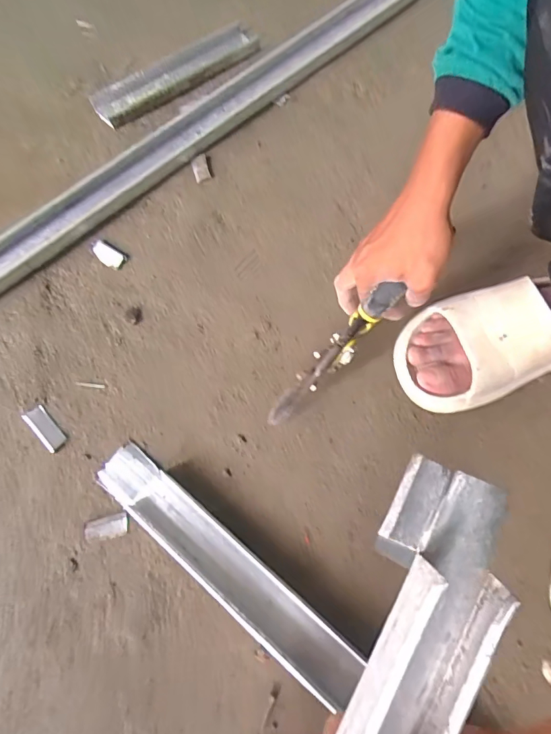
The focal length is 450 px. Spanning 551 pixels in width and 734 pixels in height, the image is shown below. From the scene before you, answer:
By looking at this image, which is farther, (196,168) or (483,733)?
(196,168)

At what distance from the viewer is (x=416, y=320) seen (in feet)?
1.567

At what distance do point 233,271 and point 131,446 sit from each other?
0.229m

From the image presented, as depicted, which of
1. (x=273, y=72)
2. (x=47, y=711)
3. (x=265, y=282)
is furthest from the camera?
(x=273, y=72)

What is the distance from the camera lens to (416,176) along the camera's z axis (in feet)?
1.184

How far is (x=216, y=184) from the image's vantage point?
564mm

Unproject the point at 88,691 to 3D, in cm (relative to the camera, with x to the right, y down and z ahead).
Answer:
(-15.9, 27.6, 38.2)

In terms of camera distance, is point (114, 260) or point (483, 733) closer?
point (483, 733)

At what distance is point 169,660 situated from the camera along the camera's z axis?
15.49 inches

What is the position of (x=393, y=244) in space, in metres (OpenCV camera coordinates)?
(0.099, -0.103, 0.377)

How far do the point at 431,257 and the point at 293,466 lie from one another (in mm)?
236

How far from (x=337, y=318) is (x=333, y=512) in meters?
0.205

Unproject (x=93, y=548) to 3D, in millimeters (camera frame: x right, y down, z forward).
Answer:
(-171, 171, 422)

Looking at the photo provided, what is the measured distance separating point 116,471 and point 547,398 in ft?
1.486

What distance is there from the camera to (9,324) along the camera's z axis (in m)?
0.495

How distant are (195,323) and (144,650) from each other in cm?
31.9

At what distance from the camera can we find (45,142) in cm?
60.9

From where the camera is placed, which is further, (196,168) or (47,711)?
(196,168)

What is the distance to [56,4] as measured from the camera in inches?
34.84

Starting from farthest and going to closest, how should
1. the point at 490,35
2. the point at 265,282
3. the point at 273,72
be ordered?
the point at 273,72, the point at 265,282, the point at 490,35

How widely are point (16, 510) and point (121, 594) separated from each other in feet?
0.428

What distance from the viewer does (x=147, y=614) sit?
405 millimetres

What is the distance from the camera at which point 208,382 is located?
48.6 centimetres
